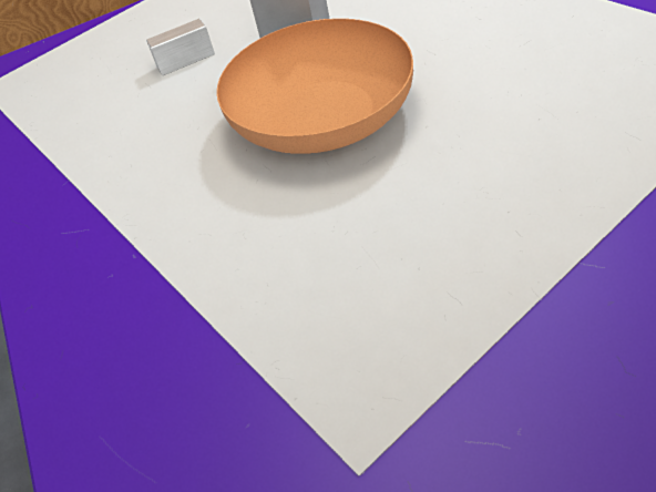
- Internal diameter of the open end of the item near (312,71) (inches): 5.8 inches
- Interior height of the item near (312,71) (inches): 1.5 inches
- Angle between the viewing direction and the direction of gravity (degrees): 42°
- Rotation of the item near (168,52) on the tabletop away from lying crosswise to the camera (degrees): 26°
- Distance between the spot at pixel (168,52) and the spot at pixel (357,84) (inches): 7.1 inches
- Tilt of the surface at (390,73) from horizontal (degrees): 38°
